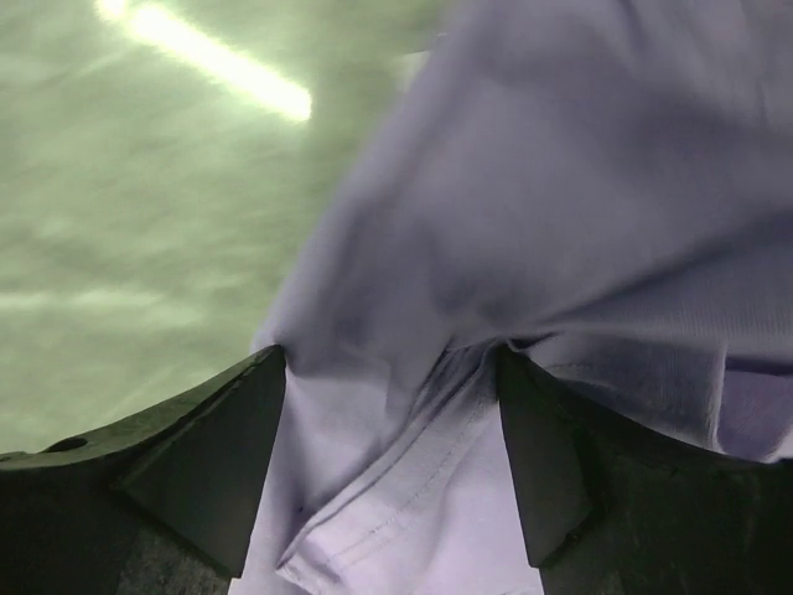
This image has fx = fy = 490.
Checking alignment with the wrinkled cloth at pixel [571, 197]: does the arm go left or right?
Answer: Right.
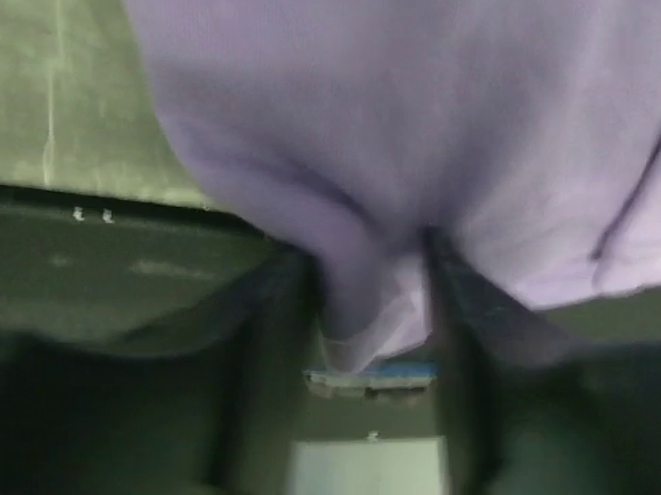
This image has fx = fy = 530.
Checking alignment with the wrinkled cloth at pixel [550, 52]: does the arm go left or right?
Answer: Right.
